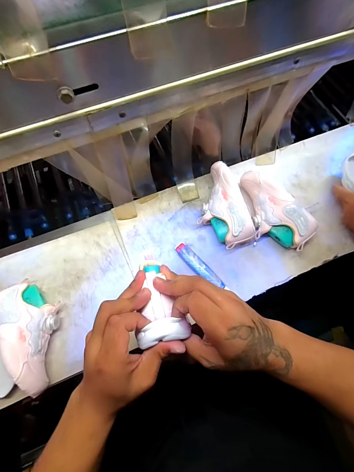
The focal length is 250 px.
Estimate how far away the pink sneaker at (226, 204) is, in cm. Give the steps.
Opposite edges: (213, 164), (246, 243)
Physical size across the view ≈ 18.0 cm
Apparent size = √((246 − 213)² + (243 − 164)²) = 86 px
Depth = focal length × physical size ÷ apparent size = 250 × 18.0 ÷ 86 = 52.3 cm
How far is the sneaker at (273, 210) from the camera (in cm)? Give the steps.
Opposite edges: (241, 177), (309, 240)
Physical size across the view ≈ 19.2 cm
Apparent size = √((309 − 241)² + (240 − 177)²) = 93 px
Depth = focal length × physical size ÷ apparent size = 250 × 19.2 ÷ 93 = 51.6 cm
